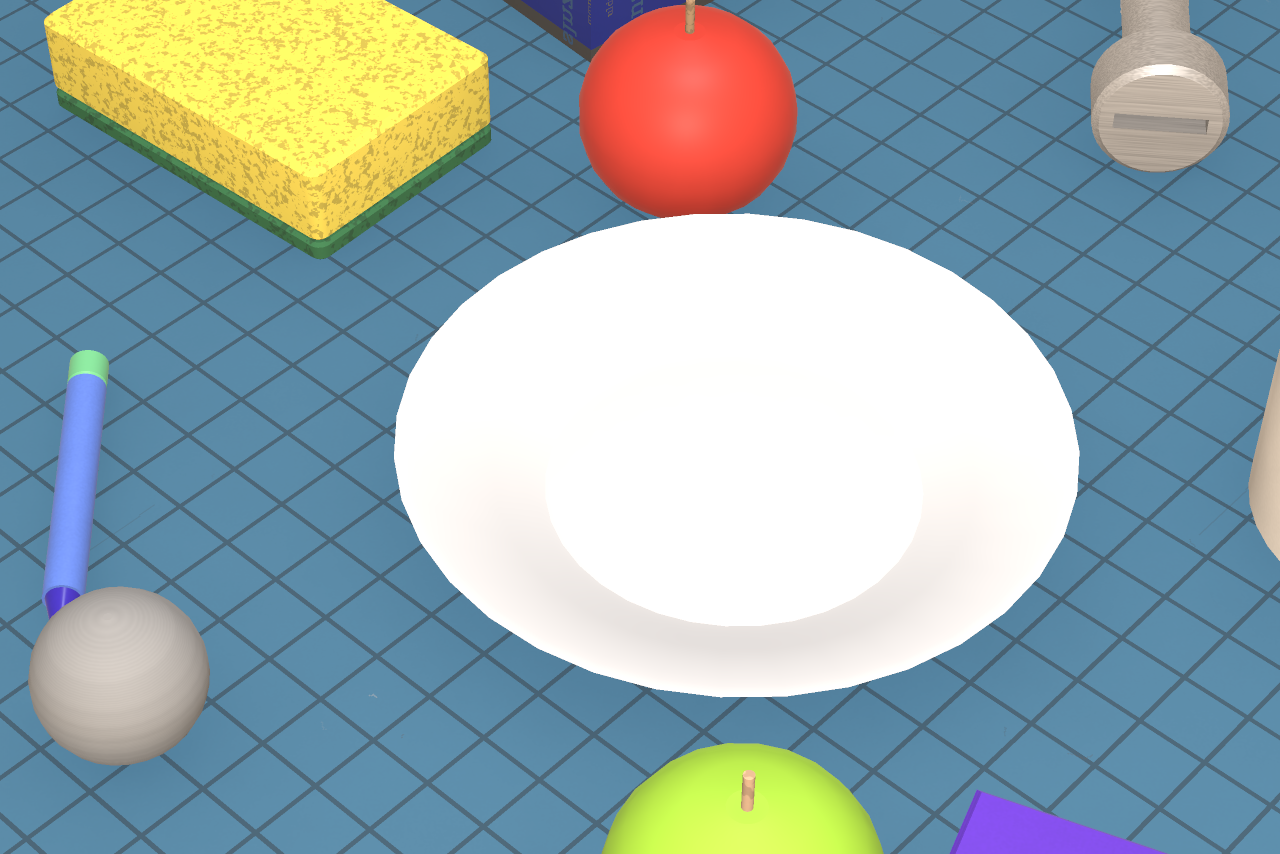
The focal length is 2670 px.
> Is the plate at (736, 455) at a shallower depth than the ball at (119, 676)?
no
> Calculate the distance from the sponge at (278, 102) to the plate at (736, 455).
approx. 165 mm
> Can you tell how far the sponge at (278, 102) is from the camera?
approx. 725 mm
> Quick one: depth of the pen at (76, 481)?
approx. 653 mm
